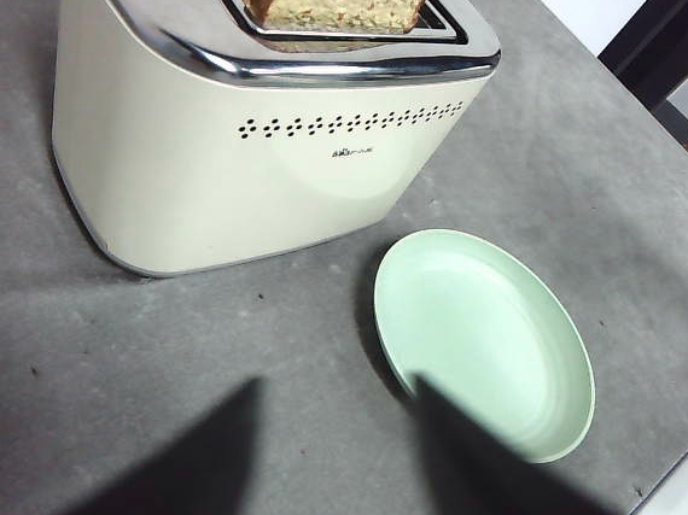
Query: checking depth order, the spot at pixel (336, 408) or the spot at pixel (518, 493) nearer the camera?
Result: The spot at pixel (518, 493)
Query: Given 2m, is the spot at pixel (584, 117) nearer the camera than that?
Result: Yes
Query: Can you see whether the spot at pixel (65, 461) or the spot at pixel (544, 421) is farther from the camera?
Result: The spot at pixel (544, 421)
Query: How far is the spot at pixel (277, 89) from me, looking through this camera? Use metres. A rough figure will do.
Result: Approx. 0.25m
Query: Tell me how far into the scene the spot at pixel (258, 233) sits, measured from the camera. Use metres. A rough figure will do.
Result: Approx. 0.36m
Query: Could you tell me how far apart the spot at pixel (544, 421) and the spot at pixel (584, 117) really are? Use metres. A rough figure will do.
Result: Approx. 0.57m
